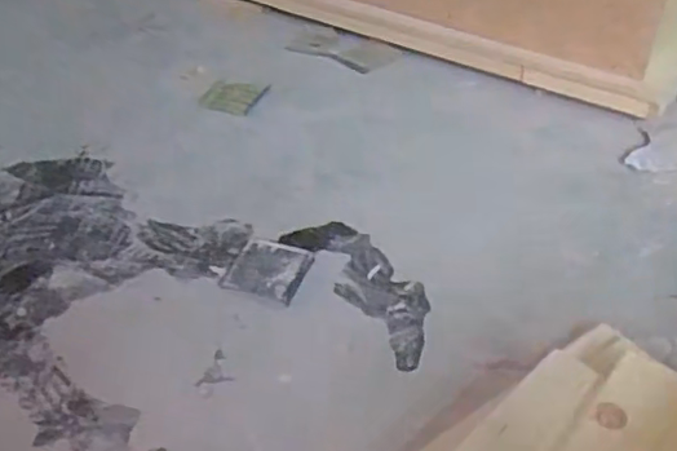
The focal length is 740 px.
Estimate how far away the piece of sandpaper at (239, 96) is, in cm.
158.6
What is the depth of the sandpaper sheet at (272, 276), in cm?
116.9
